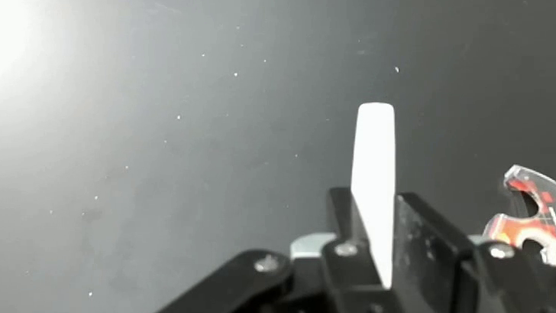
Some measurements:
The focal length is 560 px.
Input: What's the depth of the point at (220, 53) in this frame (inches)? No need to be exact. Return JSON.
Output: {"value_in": 17}
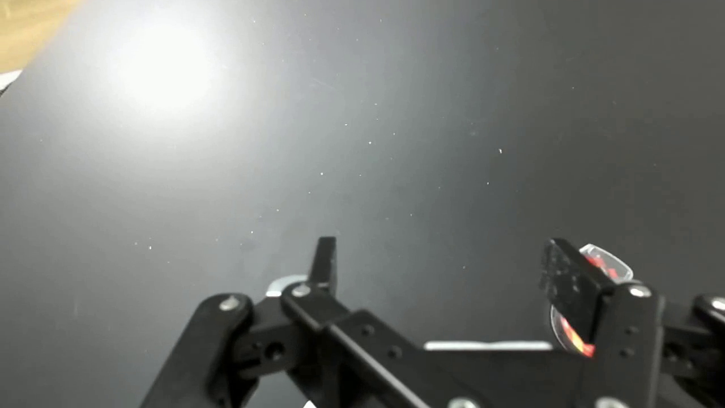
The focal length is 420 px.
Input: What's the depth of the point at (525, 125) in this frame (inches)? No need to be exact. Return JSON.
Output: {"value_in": 16}
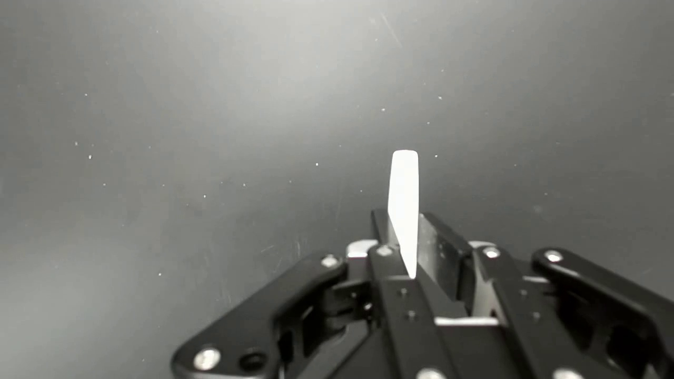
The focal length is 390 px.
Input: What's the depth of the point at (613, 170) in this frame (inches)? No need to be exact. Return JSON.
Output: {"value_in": 10}
